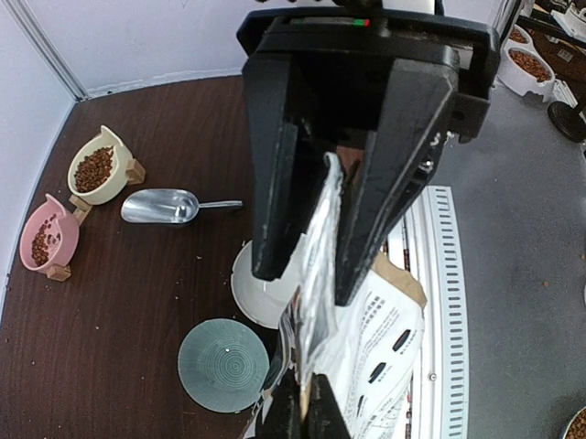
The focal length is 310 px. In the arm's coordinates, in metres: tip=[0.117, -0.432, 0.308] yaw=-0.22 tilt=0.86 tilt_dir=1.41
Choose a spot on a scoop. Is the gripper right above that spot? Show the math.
Scoop: pixel (149, 206)
Going straight down, the gripper lands at: (319, 369)
Error right in the image ≈ -0.239 m
Error up in the image ≈ 0.208 m
Image right, in the arm's axes = (cos(yaw), sin(yaw)) = (cos(-0.22), sin(-0.22)) = (0.976, -0.218)
Image up, in the arm's axes = (-sin(yaw), cos(yaw)) = (0.218, 0.976)
Move = error right × image right + error up × image up = -0.239 × (0.976, -0.218) + 0.208 × (0.218, 0.976) = (-0.188, 0.255) m
Target = tip + move = (0.117, -0.432) + (-0.188, 0.255) = (-0.071, -0.177) m
Length of the move = √((-0.188)² + 0.255²) = 0.317 m
Lined up (within 0.02 m)? 0.317 ≥ 0.02, so no
